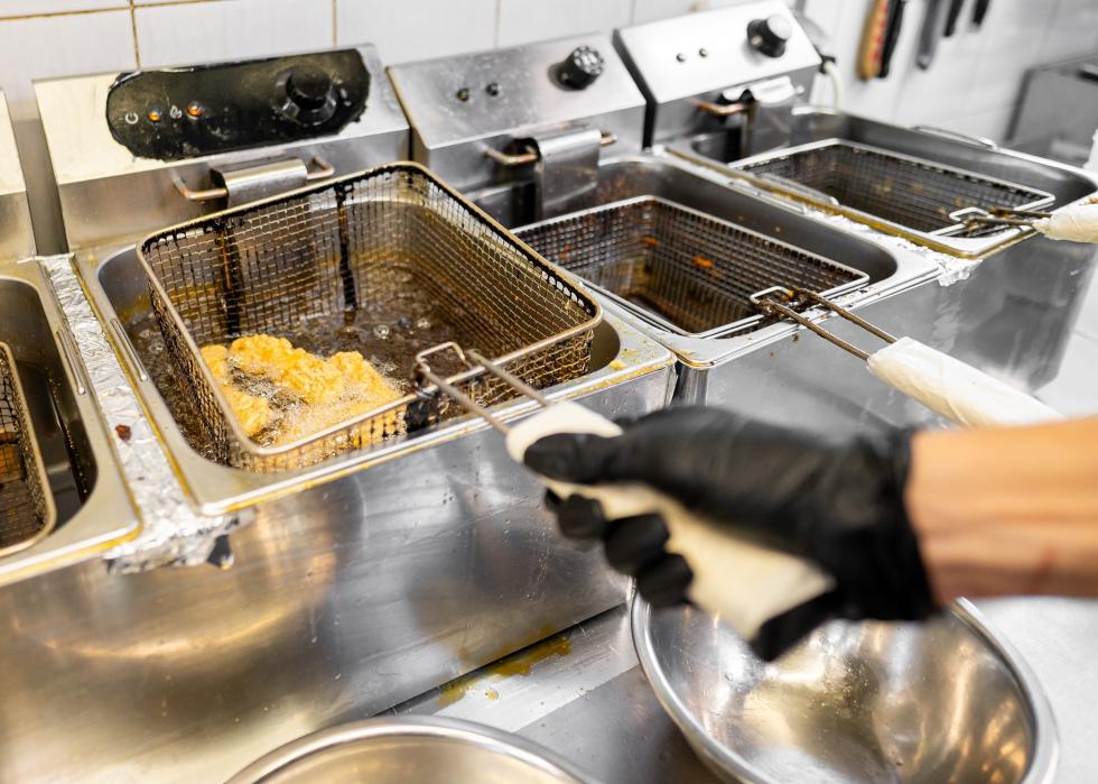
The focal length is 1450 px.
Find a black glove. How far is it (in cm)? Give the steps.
Position in the image: (757, 505)
Opposite edges: (526, 454), (915, 549)
Size in pixels = sqrt((915 - 526)^2 + (549 - 454)^2) = 400 px
Physical size ≈ 15.4 cm
Depth = focal length * physical size / size in pixels = 1450 * 15.4 / 400 = 55.8 cm
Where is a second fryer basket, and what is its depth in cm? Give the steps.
Position in the image: (680, 264)
Opposite edges: (515, 233), (862, 284)
Size in pixels = sqrt((862 - 515)^2 + (284 - 233)^2) = 351 px
Physical size ≈ 23.2 cm
Depth = focal length * physical size / size in pixels = 1450 * 23.2 / 351 = 95.8 cm
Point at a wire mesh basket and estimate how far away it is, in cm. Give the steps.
Position in the image: (354, 284)
Opposite edges: (152, 297), (589, 297)
Size in pixels = 589 - 152 = 437 px
Physical size ≈ 25.1 cm
Depth = focal length * physical size / size in pixels = 1450 * 25.1 / 437 = 83.3 cm
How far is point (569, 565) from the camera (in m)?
0.747
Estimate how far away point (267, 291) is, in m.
0.850
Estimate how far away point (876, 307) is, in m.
0.854
